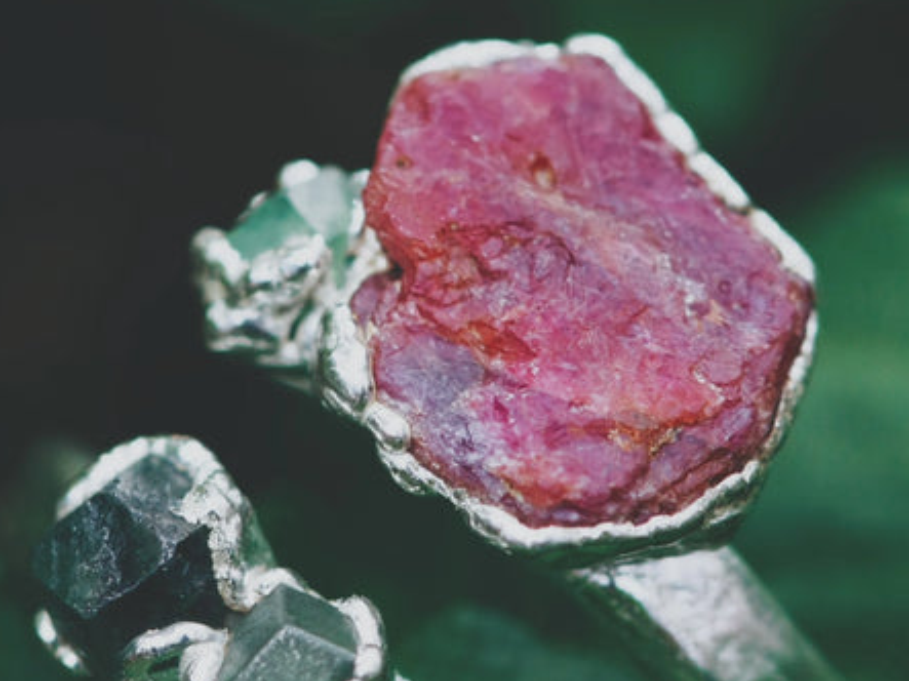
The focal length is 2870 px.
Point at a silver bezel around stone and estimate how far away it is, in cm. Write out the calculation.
Position in the image: (397, 429)
Opposite edges: (544, 44), (571, 563)
Size in pixels = sqrt((571 - 544)**2 + (563 - 44)**2) = 520 px
Actual size ~ 1.2 cm
Distance = focal length * actual size / size in pixels = 2870 * 1.2 / 520 = 6.6 cm
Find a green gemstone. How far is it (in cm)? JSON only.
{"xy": [284, 667], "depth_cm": 6.7}
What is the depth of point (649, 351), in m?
0.069
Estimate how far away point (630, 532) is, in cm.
6.7
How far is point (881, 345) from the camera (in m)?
0.089
